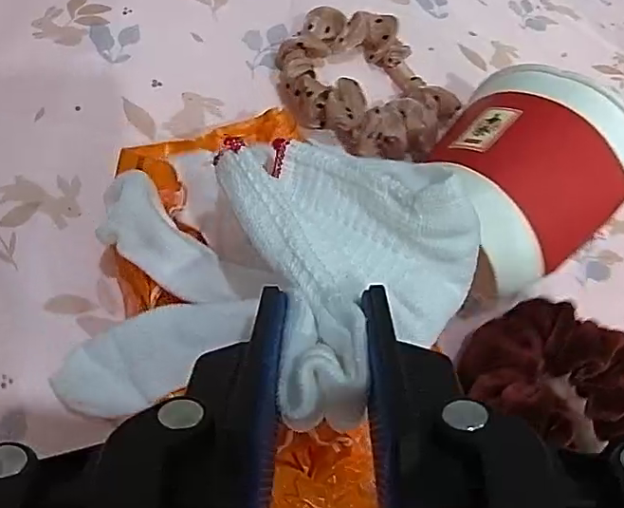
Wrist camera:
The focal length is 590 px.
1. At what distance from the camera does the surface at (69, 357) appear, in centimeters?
Roughly 15.3 cm.
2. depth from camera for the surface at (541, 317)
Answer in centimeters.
17.7 cm or so.
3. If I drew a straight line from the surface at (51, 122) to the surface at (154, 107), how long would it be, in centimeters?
Around 3.9 cm.
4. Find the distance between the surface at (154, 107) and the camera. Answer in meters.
The surface at (154, 107) sits about 0.207 m away.
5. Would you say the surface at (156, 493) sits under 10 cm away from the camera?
yep
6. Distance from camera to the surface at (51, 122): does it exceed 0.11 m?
yep
